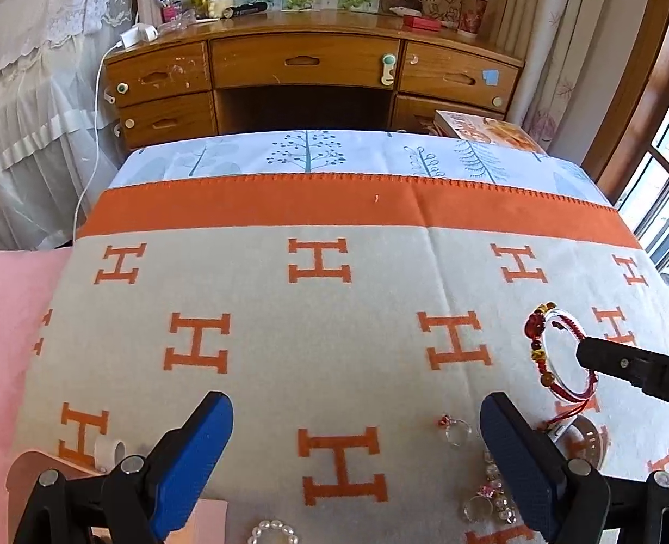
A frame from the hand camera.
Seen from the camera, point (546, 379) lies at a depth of 5.7 in.
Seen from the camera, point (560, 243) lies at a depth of 11.2 in.
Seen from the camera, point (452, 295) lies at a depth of 9.3 in.
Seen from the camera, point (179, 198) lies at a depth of 11.8 in.
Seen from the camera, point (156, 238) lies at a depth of 10.5 in.
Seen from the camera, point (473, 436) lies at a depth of 6.7 in.
